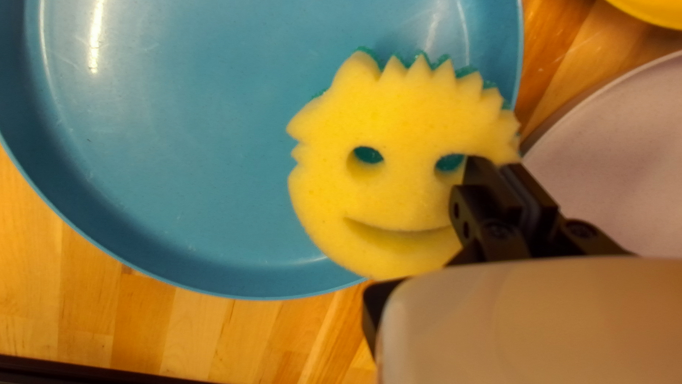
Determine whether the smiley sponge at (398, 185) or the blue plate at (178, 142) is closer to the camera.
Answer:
smiley sponge
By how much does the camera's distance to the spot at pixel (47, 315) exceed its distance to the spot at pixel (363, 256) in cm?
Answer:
8.7
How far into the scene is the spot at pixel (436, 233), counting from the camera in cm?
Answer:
16.7
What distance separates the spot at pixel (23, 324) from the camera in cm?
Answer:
25.6
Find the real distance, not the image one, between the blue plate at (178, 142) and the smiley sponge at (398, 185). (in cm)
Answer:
12.6
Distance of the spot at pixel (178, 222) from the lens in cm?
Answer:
22.6
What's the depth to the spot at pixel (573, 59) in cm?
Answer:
20.9
